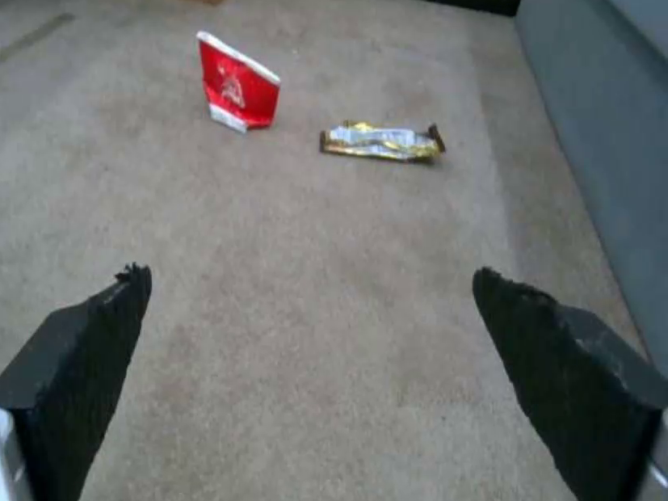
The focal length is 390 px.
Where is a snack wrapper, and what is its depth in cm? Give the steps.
Pixel: (354, 138)
Opposite edges: (320, 138), (443, 144)
Size in the image = sqrt((443 - 320)**2 + (144 - 138)**2) = 123 px
Physical size ~ 20.3 cm
Depth = focal length * physical size / size in the image = 390 * 20.3 / 123 = 64.4 cm
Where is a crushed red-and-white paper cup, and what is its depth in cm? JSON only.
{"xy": [241, 88], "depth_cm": 64.8}
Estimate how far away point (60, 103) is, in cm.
68.9
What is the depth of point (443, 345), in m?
0.430
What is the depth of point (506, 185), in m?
0.626
